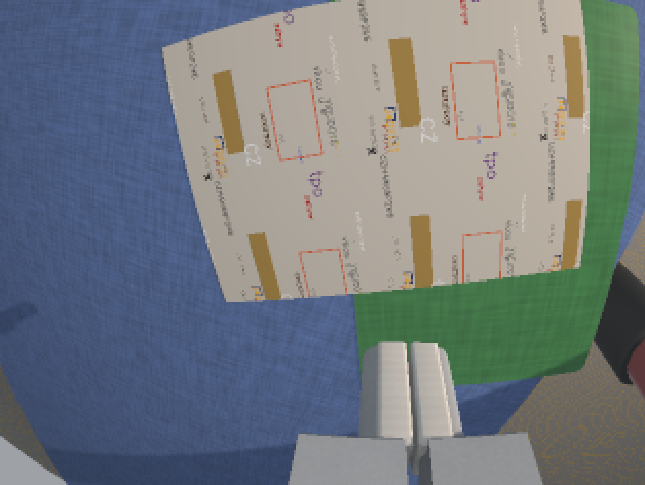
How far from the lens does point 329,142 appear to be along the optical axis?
0.236 meters

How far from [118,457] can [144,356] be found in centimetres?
32.9

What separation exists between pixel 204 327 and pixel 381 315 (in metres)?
0.162

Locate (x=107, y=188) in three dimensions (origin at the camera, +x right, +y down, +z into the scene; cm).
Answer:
(-18.7, -4.6, 27.7)

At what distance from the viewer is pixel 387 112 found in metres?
0.222

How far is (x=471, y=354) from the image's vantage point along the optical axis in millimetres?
290

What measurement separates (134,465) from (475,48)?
725 mm

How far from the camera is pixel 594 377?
126.3 centimetres

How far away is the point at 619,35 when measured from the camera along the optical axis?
0.546 ft

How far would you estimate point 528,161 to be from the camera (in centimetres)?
21.8

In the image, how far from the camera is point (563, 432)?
1.434 metres

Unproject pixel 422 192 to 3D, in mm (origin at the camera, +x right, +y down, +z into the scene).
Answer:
(68, -34, 240)

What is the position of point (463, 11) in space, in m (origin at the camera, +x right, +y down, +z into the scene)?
(0.086, -0.147, 0.186)

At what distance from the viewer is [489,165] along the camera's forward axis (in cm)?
22.4

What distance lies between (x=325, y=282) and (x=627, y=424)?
2291mm

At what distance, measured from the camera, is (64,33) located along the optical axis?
22.5 centimetres

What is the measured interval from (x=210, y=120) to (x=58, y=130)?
0.164 metres
